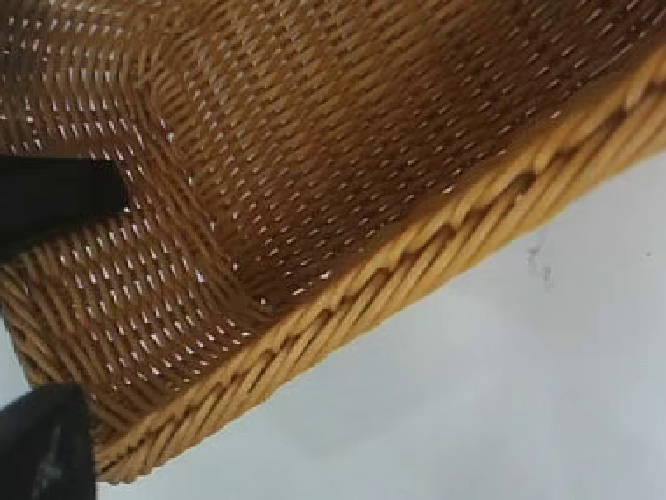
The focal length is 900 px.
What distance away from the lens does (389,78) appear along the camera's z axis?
347 millimetres

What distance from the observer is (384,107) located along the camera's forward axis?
1.149 feet

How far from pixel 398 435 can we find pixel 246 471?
11.5cm

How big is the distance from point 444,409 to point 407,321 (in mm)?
40

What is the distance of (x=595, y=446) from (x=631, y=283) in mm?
66

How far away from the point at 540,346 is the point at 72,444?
9.57 inches

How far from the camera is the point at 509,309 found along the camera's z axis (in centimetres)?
33.8

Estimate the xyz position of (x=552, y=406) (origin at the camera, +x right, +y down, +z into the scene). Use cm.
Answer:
(8.4, 6.0, 33.3)

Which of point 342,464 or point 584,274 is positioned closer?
point 584,274

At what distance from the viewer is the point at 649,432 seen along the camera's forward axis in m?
0.307

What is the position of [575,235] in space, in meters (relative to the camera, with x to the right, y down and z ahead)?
(0.088, -0.005, 0.312)

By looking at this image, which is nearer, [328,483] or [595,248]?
[595,248]

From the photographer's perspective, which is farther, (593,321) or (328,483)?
(328,483)

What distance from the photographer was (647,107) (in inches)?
7.79

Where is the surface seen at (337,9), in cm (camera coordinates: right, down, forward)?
(0.2, -9.8, 35.8)

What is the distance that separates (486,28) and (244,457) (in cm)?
26.5

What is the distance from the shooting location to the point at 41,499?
0.107 m

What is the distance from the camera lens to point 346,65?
14.17 inches

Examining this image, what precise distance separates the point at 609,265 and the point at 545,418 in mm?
69

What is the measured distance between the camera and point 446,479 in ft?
1.234

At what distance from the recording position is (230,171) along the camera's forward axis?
398 millimetres
